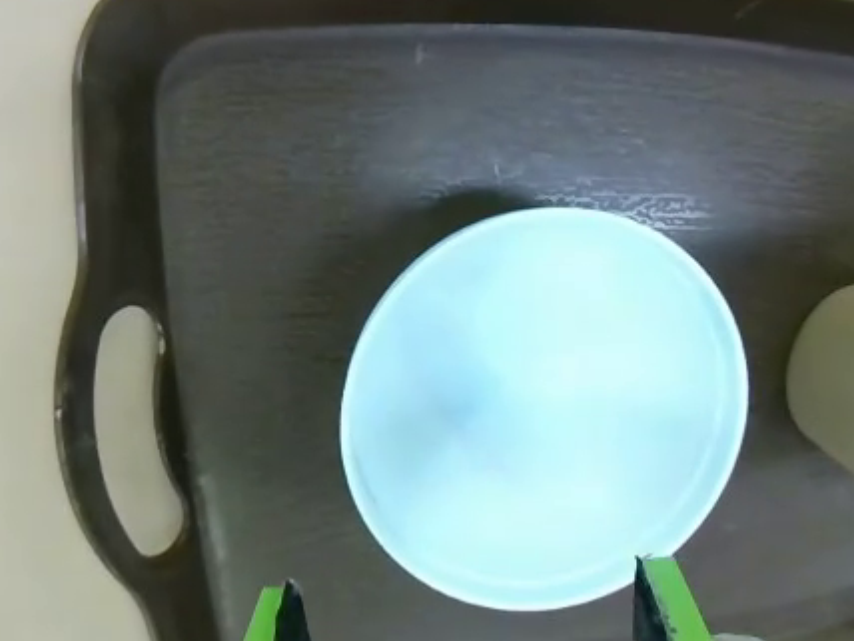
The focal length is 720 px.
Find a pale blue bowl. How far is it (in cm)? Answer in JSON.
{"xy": [547, 400], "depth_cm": 20.8}
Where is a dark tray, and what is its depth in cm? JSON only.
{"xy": [294, 116], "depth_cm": 21.4}
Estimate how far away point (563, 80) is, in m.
0.222
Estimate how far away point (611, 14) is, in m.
0.214
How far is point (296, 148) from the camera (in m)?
0.216
